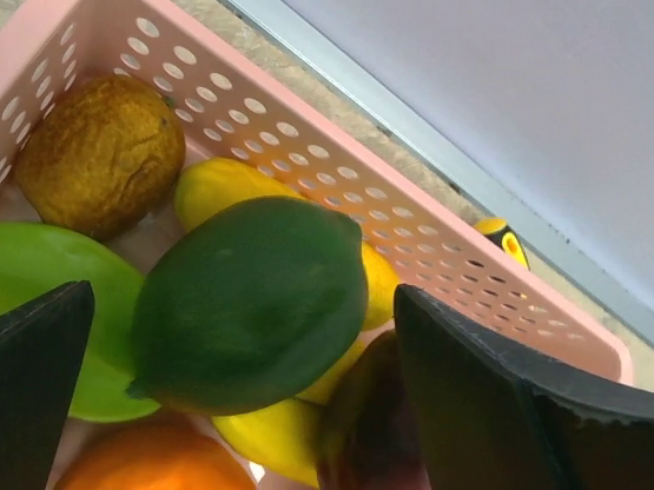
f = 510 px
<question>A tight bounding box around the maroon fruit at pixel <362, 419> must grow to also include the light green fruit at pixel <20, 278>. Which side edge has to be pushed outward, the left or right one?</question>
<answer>left</answer>
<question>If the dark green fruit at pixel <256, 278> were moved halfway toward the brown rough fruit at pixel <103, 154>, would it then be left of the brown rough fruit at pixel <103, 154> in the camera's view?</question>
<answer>no</answer>
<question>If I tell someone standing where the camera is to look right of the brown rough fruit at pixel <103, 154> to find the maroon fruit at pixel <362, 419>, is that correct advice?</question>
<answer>yes</answer>
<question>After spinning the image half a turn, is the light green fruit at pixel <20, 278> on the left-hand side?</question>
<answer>no</answer>
